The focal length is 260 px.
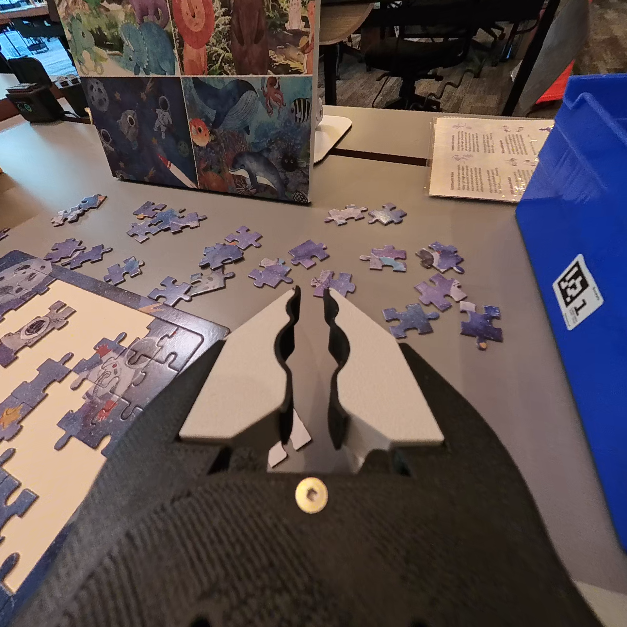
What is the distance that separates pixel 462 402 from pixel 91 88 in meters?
0.49

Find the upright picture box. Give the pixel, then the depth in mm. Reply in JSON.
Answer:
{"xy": [203, 119], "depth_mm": 292}

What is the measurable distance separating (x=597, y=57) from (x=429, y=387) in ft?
14.26

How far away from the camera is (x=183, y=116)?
298mm

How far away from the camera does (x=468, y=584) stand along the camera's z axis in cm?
4.0

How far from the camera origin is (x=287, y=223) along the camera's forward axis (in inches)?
11.28

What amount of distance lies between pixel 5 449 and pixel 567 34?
230.1 centimetres

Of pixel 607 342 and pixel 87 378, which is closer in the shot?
pixel 607 342

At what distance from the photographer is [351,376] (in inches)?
3.16

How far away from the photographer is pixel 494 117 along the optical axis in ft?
1.28

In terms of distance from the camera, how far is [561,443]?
14.7cm

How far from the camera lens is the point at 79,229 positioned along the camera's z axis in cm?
31.5

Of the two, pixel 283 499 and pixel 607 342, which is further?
pixel 607 342

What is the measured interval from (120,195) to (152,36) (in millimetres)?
177

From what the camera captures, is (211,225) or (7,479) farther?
(211,225)

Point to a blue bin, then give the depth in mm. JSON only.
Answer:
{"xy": [583, 237], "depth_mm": 162}

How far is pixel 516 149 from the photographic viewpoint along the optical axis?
33.3 cm

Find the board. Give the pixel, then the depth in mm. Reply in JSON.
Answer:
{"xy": [190, 322], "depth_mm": 218}

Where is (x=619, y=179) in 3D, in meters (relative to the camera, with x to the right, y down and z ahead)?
(0.161, -0.071, 0.139)

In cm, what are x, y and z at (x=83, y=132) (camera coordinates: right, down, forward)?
(-44.6, -35.1, 51.0)
